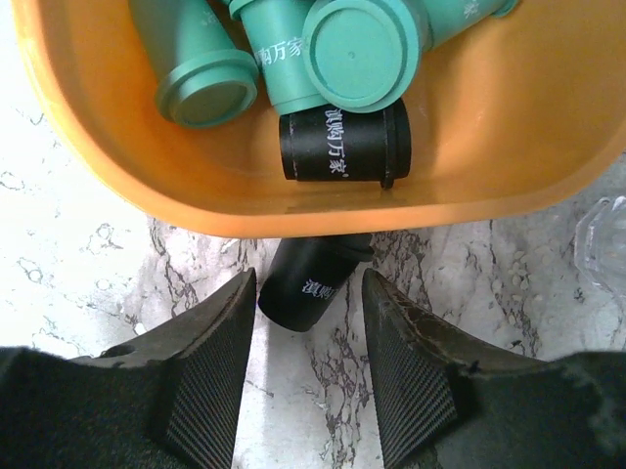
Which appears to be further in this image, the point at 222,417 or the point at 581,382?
the point at 222,417

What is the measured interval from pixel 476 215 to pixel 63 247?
0.148m

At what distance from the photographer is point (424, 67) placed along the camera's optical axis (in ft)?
0.519

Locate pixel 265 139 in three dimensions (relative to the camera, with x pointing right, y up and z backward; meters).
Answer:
(-0.019, 0.038, -0.150)

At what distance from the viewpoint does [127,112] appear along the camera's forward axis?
0.366 feet

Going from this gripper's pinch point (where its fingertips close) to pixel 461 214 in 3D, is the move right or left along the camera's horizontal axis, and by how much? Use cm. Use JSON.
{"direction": "right", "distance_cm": 4.4}

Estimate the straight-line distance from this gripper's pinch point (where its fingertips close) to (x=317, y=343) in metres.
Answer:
0.035

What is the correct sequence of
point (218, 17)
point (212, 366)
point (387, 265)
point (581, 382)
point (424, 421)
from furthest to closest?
1. point (387, 265)
2. point (218, 17)
3. point (212, 366)
4. point (424, 421)
5. point (581, 382)

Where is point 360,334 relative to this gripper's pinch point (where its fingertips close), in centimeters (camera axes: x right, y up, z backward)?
(2.6, -2.5, -2.1)

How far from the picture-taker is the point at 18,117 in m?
0.140

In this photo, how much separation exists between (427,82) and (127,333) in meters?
0.161

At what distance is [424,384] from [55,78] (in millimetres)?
98

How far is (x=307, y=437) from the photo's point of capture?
0.172 meters

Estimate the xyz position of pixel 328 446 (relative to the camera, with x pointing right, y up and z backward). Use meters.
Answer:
(0.006, -0.095, -0.174)

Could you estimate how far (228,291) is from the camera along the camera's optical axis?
11.8 centimetres

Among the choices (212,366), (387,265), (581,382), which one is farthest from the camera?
(387,265)

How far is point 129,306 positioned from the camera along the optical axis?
6.05 inches

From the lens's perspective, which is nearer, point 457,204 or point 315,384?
point 457,204

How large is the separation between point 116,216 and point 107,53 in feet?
0.207

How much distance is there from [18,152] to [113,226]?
43 millimetres

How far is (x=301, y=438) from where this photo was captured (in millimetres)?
171

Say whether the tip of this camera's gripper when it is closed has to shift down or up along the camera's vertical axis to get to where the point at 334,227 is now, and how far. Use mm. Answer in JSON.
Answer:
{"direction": "up", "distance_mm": 20}

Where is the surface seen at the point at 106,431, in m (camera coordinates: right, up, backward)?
(-0.028, -0.026, -0.051)

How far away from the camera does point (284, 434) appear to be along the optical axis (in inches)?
6.68

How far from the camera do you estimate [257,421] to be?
0.167 meters

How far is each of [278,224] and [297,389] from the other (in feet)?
0.337

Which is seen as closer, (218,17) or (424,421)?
(424,421)
